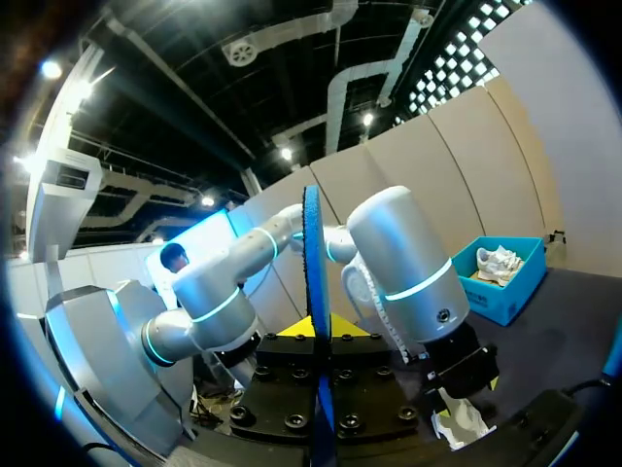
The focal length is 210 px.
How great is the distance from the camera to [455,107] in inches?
57.84

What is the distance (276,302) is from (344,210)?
1.189 metres

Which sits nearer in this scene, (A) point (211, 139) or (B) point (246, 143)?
(A) point (211, 139)

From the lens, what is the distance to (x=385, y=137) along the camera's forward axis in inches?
74.90

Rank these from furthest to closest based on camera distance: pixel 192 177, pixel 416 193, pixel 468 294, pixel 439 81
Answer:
pixel 192 177 → pixel 439 81 → pixel 416 193 → pixel 468 294

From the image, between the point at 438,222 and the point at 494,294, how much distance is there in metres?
1.684

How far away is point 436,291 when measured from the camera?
0.629 feet

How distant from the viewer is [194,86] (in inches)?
95.02

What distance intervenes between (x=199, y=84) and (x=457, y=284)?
445.8 centimetres

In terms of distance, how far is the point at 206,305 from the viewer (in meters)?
0.302

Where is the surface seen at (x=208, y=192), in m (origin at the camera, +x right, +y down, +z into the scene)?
(-3.550, -1.434, 5.403)

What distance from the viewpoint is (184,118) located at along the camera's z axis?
2.848m

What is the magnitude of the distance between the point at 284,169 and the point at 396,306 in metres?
6.553

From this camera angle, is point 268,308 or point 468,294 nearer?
point 468,294

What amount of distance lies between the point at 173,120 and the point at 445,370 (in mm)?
4533

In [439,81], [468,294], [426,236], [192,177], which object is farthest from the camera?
[192,177]

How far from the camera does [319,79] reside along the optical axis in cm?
363.8

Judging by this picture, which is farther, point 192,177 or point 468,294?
point 192,177

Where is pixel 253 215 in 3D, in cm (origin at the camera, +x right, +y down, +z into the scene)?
(-75.0, -24.8, 203.8)

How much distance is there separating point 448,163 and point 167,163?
5583mm

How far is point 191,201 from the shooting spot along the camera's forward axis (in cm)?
512.0

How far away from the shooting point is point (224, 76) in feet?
8.490

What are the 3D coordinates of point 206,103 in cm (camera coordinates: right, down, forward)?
(-242.9, -278.0, 298.7)
